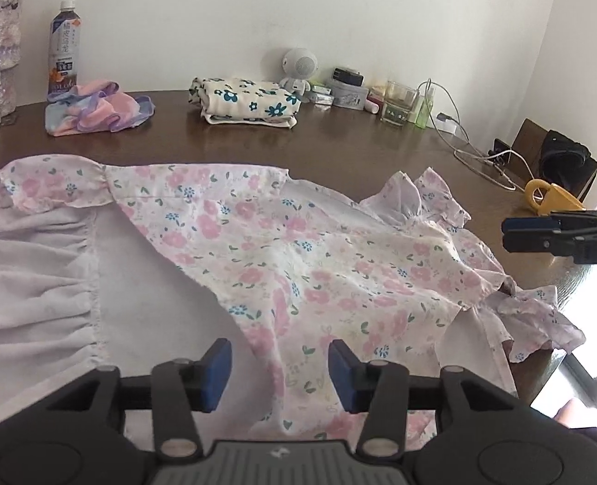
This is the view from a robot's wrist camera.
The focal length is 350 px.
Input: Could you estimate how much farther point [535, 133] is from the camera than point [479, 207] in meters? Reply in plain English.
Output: How much farther point [535, 133] is than point [479, 207] from the camera: 0.653 metres.
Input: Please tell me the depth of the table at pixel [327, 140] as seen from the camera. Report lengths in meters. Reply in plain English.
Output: From where the picture was taken, the table at pixel [327, 140] is about 0.561 metres away.
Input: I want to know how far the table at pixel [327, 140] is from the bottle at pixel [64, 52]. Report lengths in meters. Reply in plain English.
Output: The direct distance between the table at pixel [327, 140] and the bottle at pixel [64, 52] works out to 0.520 metres.
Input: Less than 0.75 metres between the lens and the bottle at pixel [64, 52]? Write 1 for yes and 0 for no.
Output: 1
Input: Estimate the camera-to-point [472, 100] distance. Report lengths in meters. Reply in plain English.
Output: In camera coordinates, point [472, 100] has a depth of 1.176 metres.
